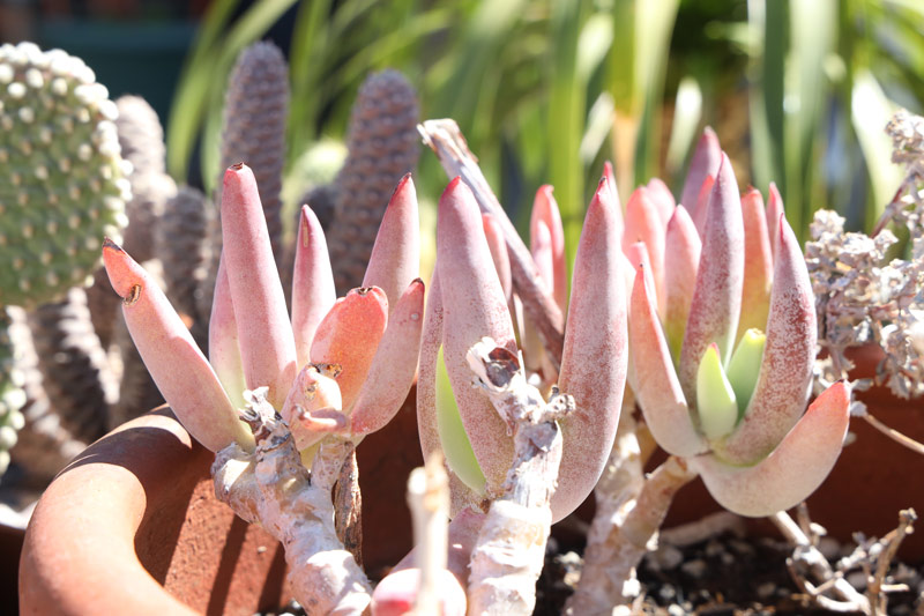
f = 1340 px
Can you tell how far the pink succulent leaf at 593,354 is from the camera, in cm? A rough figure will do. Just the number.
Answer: 26
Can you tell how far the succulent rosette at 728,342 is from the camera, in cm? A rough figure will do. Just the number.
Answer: 30
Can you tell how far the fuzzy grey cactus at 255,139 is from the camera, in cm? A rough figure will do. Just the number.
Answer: 42
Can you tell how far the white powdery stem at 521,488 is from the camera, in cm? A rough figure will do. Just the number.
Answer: 25
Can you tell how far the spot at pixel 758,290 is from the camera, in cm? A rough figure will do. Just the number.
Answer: 31
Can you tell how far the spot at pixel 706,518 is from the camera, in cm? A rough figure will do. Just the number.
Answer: 40
